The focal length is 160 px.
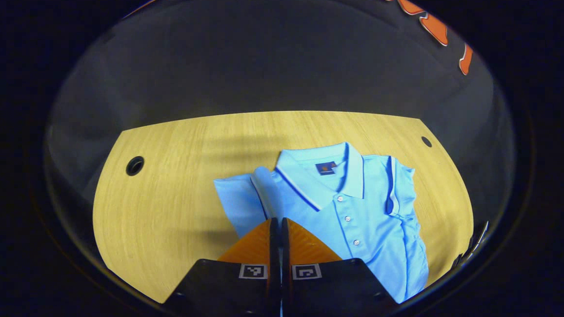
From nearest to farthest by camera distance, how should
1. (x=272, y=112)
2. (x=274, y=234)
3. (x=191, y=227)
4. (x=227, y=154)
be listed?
(x=274, y=234) → (x=191, y=227) → (x=227, y=154) → (x=272, y=112)

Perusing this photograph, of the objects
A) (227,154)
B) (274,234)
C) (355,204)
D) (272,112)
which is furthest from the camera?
(272,112)

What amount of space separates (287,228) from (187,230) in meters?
0.144

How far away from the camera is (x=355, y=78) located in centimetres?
25.3

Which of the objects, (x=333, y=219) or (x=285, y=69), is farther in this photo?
(x=285, y=69)

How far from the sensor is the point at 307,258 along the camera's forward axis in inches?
3.11

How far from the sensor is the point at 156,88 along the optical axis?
0.619ft

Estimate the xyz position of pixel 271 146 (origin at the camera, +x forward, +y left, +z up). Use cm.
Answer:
(27.1, 1.7, 2.5)

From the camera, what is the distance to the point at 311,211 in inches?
7.94

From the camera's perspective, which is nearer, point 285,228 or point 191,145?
point 285,228

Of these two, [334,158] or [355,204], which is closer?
[355,204]

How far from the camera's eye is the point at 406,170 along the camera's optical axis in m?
0.249

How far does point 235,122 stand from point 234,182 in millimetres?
148

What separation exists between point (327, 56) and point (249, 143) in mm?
224

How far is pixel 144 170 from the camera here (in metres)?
0.206

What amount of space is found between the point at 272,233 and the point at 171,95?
30.8 centimetres

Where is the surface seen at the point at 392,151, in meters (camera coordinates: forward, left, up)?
(0.296, -0.255, 0.017)

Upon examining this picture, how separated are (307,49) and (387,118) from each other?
0.334 metres

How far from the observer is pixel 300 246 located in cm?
9.6

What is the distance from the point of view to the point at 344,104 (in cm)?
32.8

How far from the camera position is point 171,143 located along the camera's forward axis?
25.1 cm

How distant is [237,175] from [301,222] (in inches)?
4.70

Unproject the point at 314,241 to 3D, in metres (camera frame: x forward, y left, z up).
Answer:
(0.101, -0.025, -0.071)
